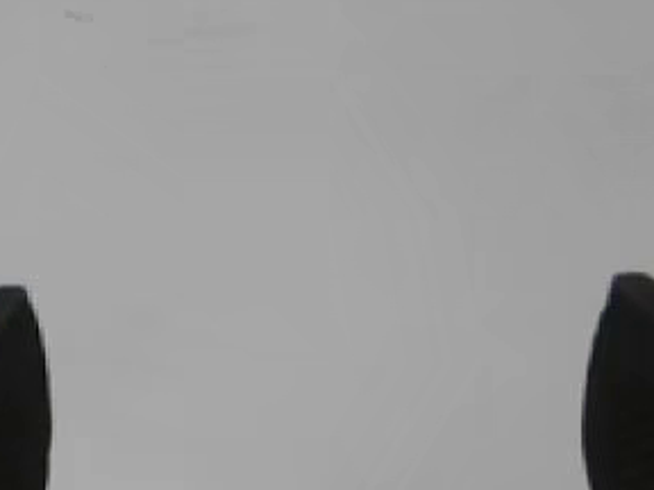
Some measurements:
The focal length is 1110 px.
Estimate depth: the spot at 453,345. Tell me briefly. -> It's roughly 37.8 cm from the lens.
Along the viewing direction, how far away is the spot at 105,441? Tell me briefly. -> 36.5 cm or so.
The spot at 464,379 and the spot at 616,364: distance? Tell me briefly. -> 26.0 cm or so.
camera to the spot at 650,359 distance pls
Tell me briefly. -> 10.5 cm from the camera.
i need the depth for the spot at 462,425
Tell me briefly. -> Around 36.3 cm.
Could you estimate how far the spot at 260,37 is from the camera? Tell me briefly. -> It's 45.4 cm away.
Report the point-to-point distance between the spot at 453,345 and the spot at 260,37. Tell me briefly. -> approx 15.8 cm
